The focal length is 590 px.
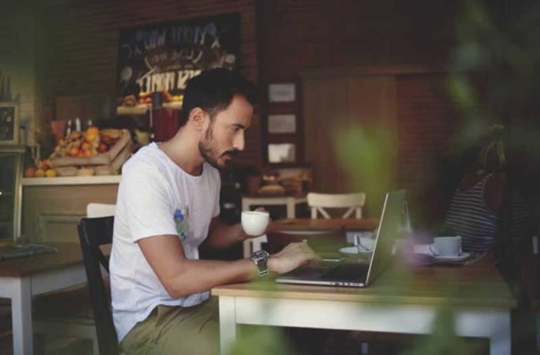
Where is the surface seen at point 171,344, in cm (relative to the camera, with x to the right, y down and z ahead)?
(-28, 48, 168)

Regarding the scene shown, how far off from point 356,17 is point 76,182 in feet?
15.7

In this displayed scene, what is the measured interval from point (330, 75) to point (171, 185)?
6.10 m

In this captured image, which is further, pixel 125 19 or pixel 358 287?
pixel 125 19

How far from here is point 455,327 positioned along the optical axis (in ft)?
0.97

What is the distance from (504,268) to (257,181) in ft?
19.1

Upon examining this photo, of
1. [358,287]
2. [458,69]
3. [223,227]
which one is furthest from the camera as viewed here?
[223,227]

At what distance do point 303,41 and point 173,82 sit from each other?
1815 millimetres

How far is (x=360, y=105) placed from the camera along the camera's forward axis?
7590 mm

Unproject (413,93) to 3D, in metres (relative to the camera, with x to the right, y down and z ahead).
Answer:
(1.83, -1.08, 7.50)

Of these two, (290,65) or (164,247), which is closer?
(164,247)

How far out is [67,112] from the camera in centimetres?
855

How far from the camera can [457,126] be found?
0.34 m

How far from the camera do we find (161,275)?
1564 millimetres

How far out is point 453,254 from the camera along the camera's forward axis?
1.88 m

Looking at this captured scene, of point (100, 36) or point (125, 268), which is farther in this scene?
point (100, 36)

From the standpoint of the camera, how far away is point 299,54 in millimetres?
7887

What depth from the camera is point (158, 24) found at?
7.93 metres

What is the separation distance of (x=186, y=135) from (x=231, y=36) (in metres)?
5.80

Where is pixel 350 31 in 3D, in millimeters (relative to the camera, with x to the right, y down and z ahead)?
(1050, -1899, 7676)

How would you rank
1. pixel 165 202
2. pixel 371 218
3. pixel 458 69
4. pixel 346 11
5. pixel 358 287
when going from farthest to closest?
1. pixel 346 11
2. pixel 371 218
3. pixel 165 202
4. pixel 358 287
5. pixel 458 69

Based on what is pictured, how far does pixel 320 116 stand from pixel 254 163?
108cm

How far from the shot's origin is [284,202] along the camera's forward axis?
594 centimetres
